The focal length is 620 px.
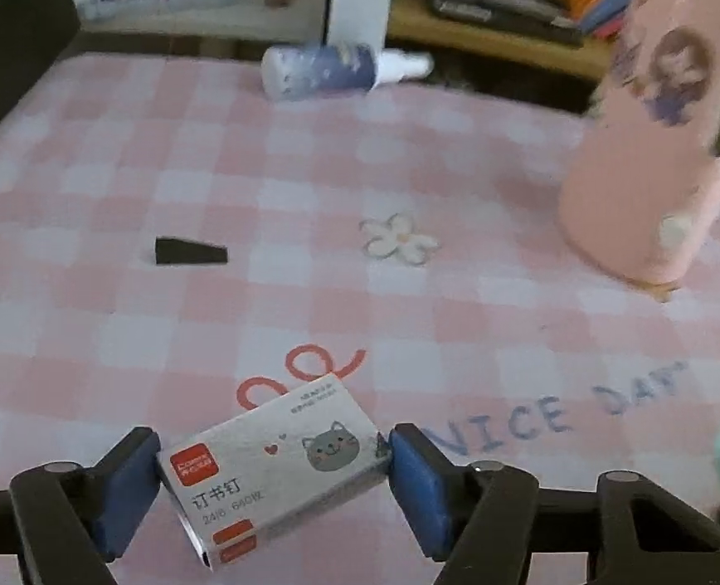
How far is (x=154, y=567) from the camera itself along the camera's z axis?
167mm

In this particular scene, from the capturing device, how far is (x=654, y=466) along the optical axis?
224 millimetres

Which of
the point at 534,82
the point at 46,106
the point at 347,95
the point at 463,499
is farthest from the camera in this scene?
the point at 534,82

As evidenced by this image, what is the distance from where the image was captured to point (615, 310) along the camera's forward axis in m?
0.287

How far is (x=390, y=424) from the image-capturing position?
8.70 inches

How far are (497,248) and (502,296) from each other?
0.114 ft

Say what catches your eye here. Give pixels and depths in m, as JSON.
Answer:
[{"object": "pink checked tablecloth", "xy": [359, 180], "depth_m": 0.328}, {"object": "small white staple box", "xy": [271, 476], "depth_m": 0.132}]

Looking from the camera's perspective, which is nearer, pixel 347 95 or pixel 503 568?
pixel 503 568

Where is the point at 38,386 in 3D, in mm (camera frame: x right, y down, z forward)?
(-117, 35, 203)

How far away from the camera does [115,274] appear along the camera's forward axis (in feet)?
0.822

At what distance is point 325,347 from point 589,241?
0.157m

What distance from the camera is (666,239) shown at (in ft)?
0.931

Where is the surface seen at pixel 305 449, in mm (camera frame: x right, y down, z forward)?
(-12, 36, 138)

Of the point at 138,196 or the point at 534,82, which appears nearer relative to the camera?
the point at 138,196

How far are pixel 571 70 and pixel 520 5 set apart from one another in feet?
0.215

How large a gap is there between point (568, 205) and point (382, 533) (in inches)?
8.14

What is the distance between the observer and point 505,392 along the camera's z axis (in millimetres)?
240

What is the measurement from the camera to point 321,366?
0.770 ft
